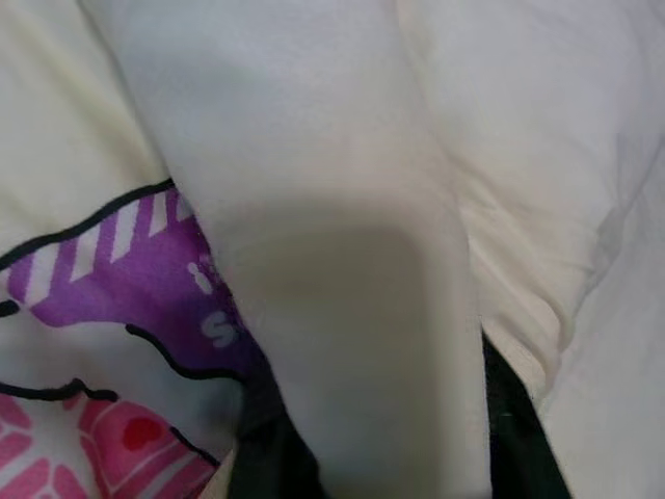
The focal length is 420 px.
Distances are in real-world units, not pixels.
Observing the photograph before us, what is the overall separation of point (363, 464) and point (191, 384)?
0.168 ft

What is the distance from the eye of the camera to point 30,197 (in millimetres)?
84

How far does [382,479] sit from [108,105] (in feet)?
0.280

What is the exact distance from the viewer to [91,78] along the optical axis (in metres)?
0.084

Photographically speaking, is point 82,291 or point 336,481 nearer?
point 336,481

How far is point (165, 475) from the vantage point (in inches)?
3.64

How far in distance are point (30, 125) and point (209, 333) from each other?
5.7cm

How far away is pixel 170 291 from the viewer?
9.3cm

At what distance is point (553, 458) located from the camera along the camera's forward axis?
0.060 metres

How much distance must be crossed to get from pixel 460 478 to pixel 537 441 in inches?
0.49

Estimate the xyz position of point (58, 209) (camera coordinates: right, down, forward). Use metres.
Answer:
(-0.057, -0.007, 0.086)

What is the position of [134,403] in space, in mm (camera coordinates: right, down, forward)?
(-45, 36, 94)

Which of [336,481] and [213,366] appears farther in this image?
[213,366]

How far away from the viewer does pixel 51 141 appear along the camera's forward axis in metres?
0.086

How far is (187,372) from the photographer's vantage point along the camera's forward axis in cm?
9.6

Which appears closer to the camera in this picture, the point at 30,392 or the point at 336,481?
the point at 336,481

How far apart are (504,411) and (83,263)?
85mm

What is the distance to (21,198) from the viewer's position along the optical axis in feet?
0.274

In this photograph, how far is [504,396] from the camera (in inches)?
2.51

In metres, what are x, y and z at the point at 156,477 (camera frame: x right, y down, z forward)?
(-0.039, 0.051, 0.092)
